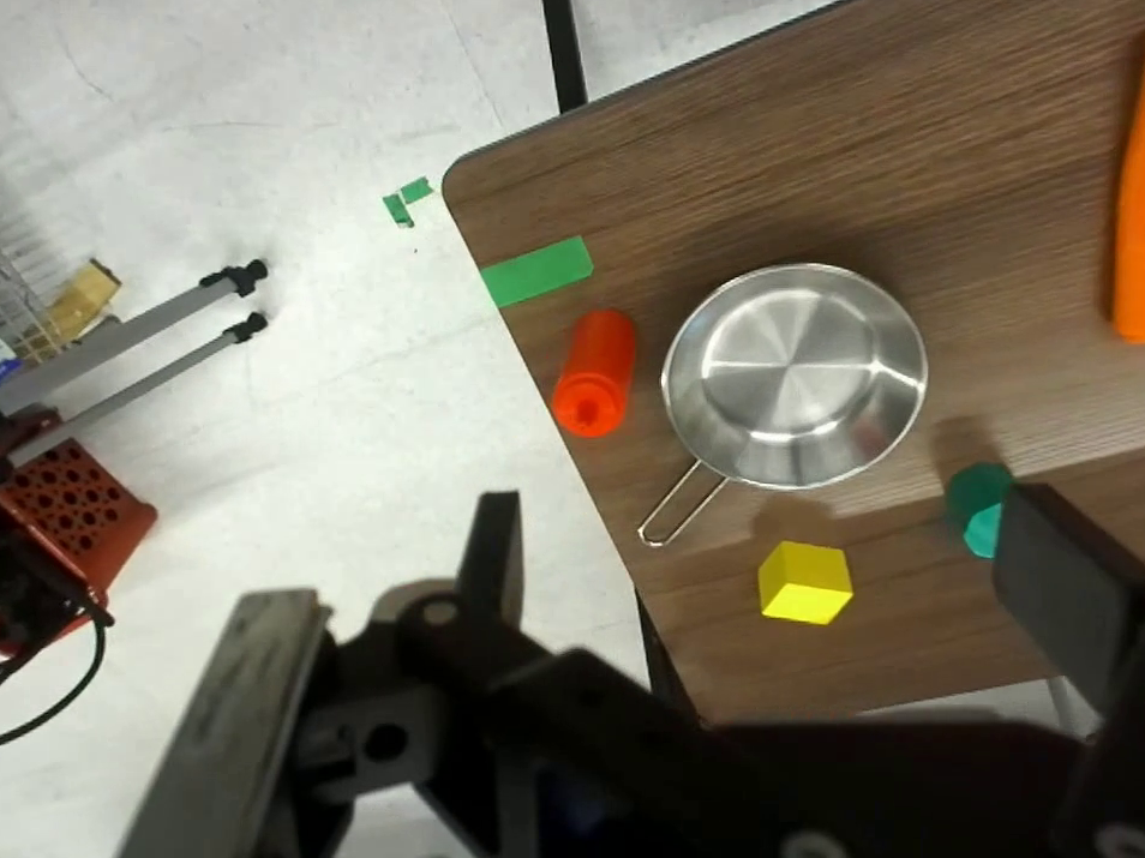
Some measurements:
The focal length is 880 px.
(1) To grasp the red-orange bottle, what opening width is needed?
1. 1.6 cm
2. 3.3 cm
Solution: 2
(2) How distant is the table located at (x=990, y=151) from the pan located at (x=793, y=377)?
1. 14.8 cm
2. 34.7 cm
3. 22.7 cm
Solution: 1
(3) Compute the depth of the pan in camera coordinates.
1. 10.4 cm
2. 49.0 cm
3. 22.6 cm
4. 106.1 cm
Solution: 2
(4) Tell me the distance from the viewpoint to the table.
1. 10.2 cm
2. 20.7 cm
3. 5.0 cm
4. 42.0 cm
Solution: 4
